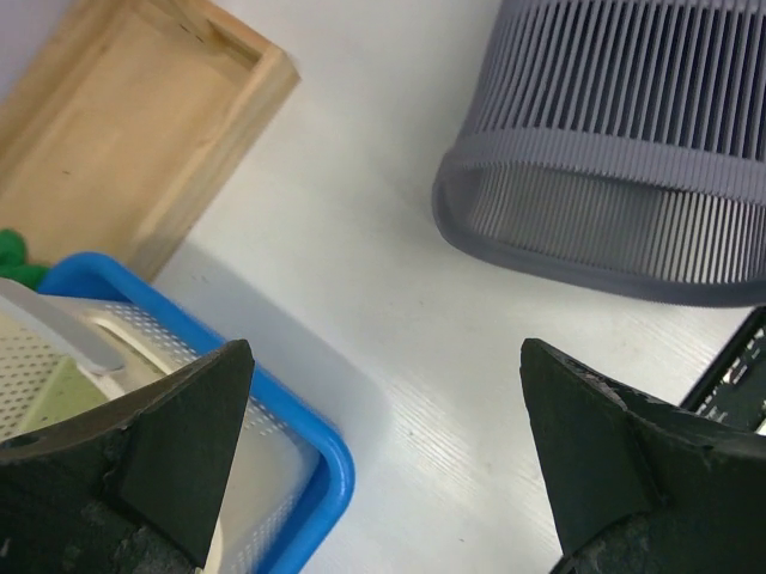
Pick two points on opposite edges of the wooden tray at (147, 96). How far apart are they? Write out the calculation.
True size ≈ 24.2 cm
Edges: (33, 65), (214, 194)
Apparent size = √((214 − 33)² + (194 − 65)²) = 222 px
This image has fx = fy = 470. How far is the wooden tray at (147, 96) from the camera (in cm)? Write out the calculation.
Depth = focal length × true size ÷ apparent size = 470 × 24.2 ÷ 222 = 51.2 cm
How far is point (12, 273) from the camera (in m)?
0.493
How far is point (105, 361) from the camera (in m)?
0.265
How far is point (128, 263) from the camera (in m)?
0.453
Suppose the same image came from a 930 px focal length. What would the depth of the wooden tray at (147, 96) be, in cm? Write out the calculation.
Depth = focal length × true size ÷ apparent size = 930 × 24.2 ÷ 222 = 101.4 cm
